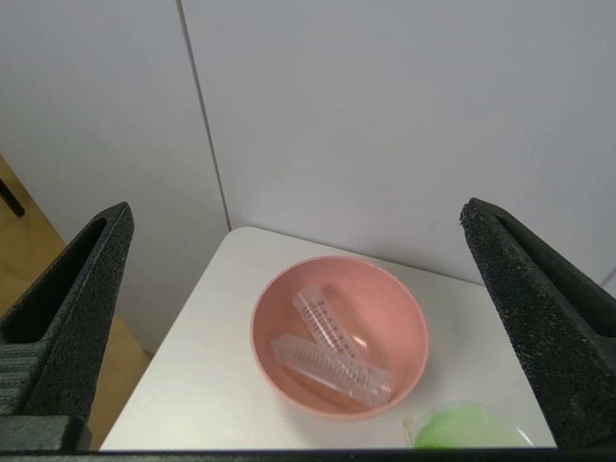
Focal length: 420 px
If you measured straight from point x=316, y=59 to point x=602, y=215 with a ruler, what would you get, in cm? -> Approximately 27.1 cm.
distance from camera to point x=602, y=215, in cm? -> Point x=602, y=215 sits about 36.7 cm away.
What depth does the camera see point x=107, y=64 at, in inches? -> Somewhere near 15.7 in.
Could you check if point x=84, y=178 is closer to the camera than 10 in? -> Nope.
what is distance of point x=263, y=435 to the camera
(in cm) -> It's about 38.5 cm away.
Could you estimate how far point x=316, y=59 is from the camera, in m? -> Roughly 0.337 m.
